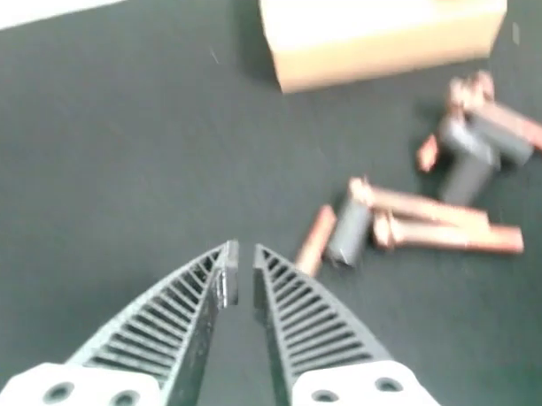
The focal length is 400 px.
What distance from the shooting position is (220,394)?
20.0 centimetres

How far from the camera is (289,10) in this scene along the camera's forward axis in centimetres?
32.3

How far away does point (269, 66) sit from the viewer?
30.3cm

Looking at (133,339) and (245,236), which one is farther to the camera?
(245,236)

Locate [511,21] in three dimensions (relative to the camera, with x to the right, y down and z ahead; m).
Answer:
(0.170, -0.128, 0.285)

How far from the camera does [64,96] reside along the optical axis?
0.33 m

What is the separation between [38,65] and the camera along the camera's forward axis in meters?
0.35

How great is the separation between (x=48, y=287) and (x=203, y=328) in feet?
0.61

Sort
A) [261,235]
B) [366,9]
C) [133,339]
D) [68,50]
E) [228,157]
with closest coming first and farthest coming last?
1. [133,339]
2. [261,235]
3. [228,157]
4. [366,9]
5. [68,50]

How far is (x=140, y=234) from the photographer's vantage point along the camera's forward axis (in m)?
0.25

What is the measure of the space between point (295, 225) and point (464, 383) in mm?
116

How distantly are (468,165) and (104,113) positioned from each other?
25.8cm

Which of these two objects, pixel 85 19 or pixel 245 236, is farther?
pixel 85 19

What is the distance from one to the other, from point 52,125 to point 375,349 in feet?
1.03

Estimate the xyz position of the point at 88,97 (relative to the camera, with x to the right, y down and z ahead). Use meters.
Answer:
(-0.147, -0.085, 0.322)

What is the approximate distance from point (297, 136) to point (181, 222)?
95mm

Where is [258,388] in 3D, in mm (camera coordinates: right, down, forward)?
(-6, 93, 199)

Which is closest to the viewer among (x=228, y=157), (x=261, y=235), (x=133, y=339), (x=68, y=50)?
(x=133, y=339)

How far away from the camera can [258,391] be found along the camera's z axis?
0.20m

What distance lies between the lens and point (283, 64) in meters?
0.28

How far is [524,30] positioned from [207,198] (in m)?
0.25

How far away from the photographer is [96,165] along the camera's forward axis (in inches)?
11.28

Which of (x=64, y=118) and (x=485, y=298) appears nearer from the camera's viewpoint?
(x=485, y=298)
